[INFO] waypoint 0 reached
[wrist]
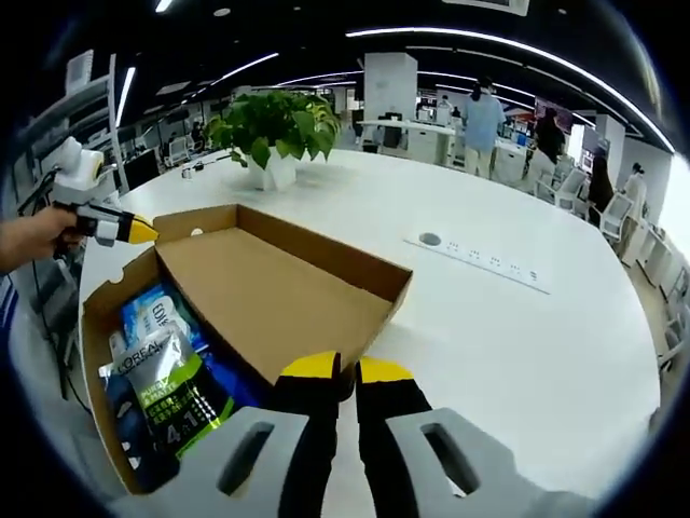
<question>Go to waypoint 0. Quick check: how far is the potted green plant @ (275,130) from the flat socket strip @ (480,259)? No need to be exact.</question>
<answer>~52 cm</answer>
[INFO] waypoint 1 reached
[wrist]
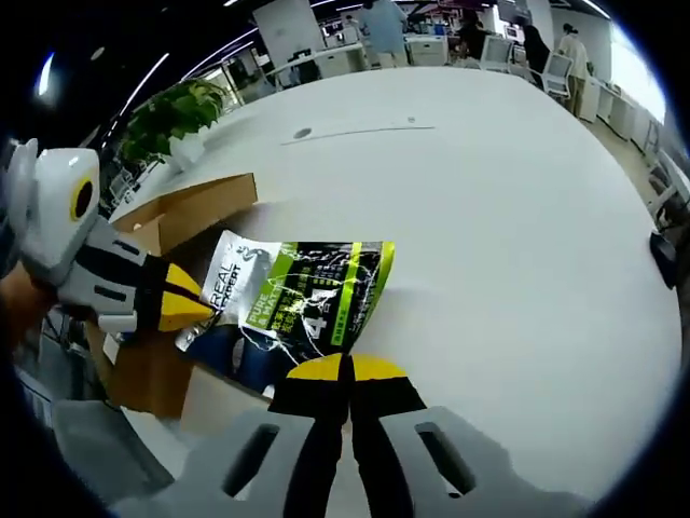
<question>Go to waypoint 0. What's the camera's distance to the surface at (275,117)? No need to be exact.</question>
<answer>~45 cm</answer>
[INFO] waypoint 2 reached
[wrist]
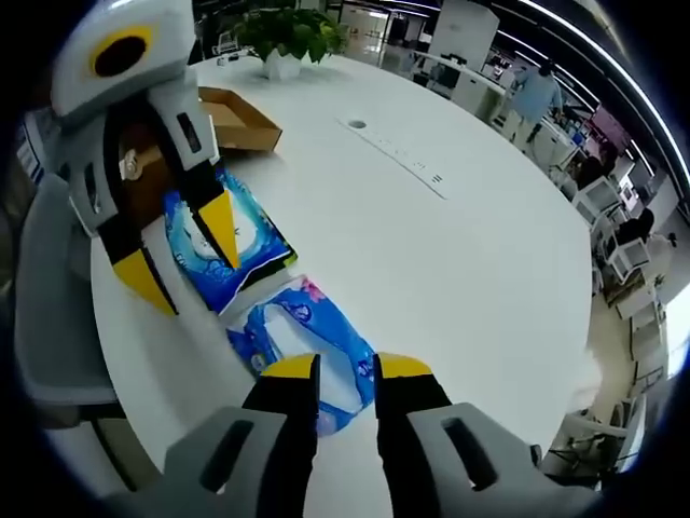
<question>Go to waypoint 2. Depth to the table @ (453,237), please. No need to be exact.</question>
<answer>~31 cm</answer>
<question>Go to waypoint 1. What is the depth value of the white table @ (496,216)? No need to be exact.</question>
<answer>~19 cm</answer>
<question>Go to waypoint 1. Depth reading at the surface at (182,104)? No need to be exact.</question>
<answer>~39 cm</answer>
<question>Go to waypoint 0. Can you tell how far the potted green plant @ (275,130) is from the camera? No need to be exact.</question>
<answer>~47 cm</answer>
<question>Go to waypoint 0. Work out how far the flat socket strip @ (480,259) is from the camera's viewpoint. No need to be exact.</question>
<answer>~34 cm</answer>
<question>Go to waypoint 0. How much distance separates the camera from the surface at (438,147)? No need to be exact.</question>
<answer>~258 cm</answer>
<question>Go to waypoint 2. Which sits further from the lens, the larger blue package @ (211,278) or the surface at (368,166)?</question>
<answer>the surface at (368,166)</answer>
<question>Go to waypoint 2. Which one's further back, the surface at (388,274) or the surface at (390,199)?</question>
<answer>the surface at (390,199)</answer>
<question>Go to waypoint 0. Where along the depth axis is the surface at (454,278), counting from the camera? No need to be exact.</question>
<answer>~31 cm</answer>
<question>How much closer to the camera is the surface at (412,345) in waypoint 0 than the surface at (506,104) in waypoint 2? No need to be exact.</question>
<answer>150 cm</answer>
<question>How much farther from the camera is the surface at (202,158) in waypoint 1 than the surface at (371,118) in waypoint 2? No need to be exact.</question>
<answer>9 cm</answer>
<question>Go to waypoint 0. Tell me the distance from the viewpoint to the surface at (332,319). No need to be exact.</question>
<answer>~18 cm</answer>
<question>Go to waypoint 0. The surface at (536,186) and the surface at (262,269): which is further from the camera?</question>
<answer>the surface at (536,186)</answer>
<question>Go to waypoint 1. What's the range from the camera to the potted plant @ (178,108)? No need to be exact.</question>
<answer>~39 cm</answer>
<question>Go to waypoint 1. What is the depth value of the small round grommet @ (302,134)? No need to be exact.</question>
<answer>~40 cm</answer>
